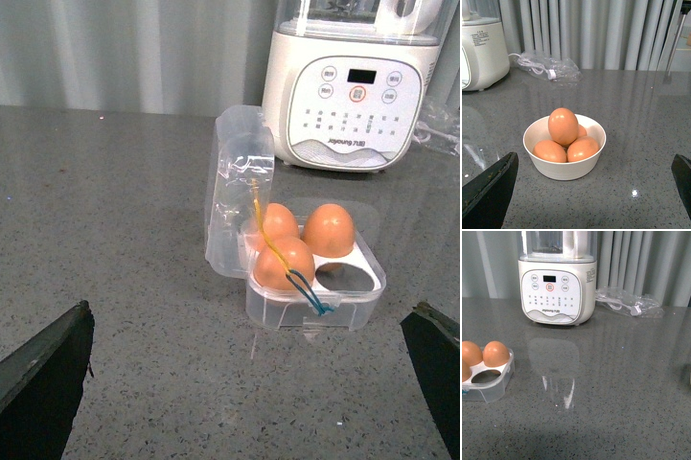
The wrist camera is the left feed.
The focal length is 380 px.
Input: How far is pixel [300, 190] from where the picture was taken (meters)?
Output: I'd estimate 0.49 meters.
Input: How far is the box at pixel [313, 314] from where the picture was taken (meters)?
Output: I'd estimate 0.28 meters.
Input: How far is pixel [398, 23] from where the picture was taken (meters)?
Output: I'd estimate 0.47 meters.
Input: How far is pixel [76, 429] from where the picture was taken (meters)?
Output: I'd estimate 0.21 meters.
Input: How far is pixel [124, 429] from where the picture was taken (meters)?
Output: I'd estimate 0.21 meters.
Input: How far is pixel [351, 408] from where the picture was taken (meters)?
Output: I'd estimate 0.23 meters.
